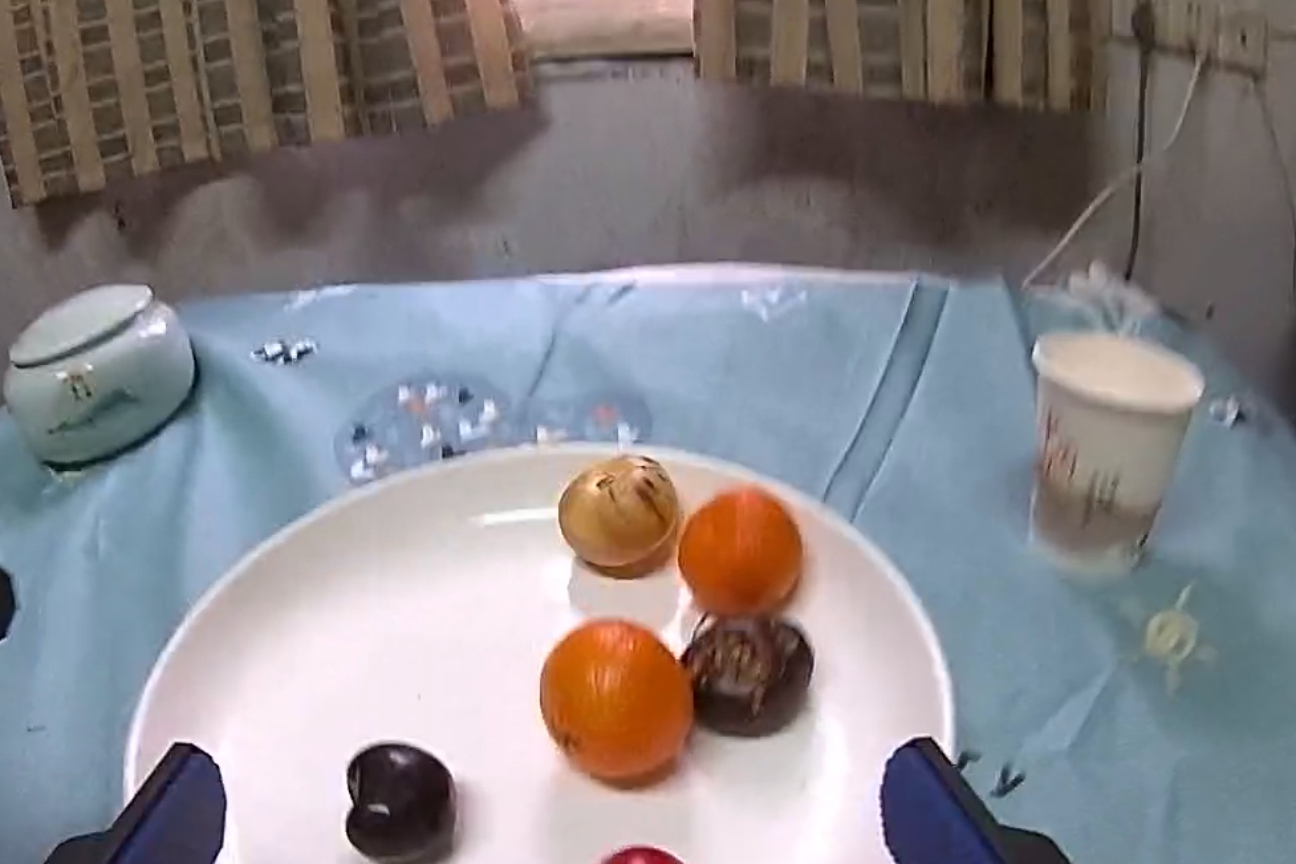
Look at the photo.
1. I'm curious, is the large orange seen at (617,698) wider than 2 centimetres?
Yes.
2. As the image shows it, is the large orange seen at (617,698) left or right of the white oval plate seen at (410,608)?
Right.
